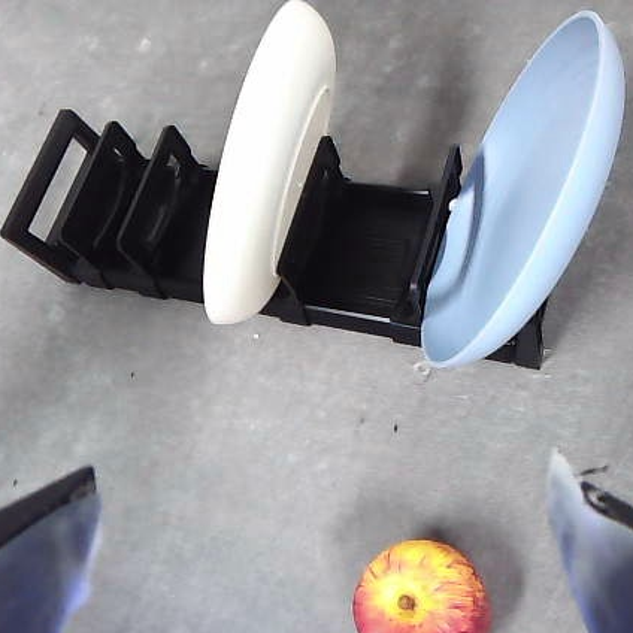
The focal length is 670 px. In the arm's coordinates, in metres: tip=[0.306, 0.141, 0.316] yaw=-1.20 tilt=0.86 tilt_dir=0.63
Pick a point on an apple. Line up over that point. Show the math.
Apple: at (421, 609)
Where the gripper would land: (457, 605)
Gap right in the image ≈ -0.019 m
Gap up in the image ≈ -0.001 m
Image right, in the arm's axes = (cos(yaw), sin(yaw)) = (cos(-1.20), sin(-1.20)) = (0.362, -0.932)
Image up, in the arm's axes = (-sin(yaw), cos(yaw)) = (0.932, 0.362)
Move = gap right * image right + gap up * image up = -0.019 * (0.362, -0.932) + (-0.001) * (0.932, 0.362) = (-0.008, 0.017) m
Goal = tip + move = (0.306, 0.141) + (-0.008, 0.017) = (0.298, 0.158) m
Length of the move = sqrt((-0.008)^2 + 0.017^2) = 0.019 m
Already lined up (within 0.02 m)? 0.019 < 0.02, so yes
